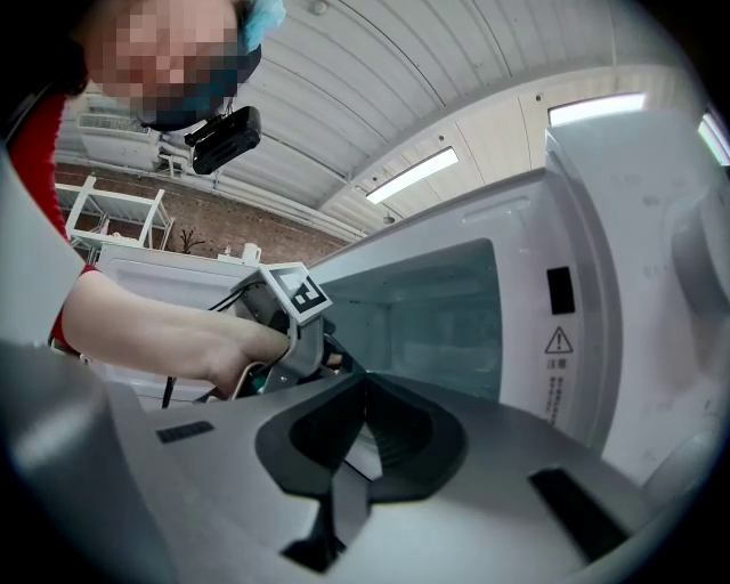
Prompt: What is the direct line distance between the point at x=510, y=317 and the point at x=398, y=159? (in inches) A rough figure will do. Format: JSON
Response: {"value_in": 89}

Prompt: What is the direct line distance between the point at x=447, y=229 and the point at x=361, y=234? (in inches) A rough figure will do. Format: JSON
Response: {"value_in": 115}

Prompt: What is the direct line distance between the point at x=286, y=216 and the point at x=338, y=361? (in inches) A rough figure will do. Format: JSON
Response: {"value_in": 104}

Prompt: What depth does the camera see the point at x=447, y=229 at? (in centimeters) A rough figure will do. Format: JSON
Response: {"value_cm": 10}

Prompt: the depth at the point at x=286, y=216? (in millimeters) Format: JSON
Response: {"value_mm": 2287}

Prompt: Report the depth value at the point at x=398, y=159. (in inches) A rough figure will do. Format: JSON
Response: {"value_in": 67}

